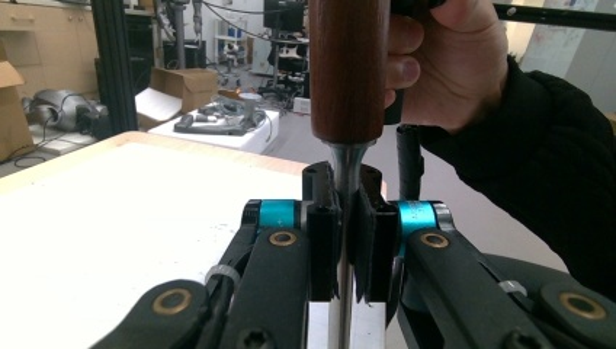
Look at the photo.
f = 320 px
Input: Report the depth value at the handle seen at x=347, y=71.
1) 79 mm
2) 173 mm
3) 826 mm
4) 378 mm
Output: 1) 79 mm
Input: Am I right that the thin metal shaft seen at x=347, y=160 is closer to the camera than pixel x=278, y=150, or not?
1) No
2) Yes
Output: 2) Yes
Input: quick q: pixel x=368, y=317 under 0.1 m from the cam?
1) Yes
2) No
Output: 2) No
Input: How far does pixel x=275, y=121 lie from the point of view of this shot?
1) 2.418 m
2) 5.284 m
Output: 1) 2.418 m
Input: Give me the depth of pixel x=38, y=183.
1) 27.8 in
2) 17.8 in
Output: 2) 17.8 in
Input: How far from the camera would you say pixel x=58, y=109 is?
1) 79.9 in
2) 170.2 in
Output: 1) 79.9 in
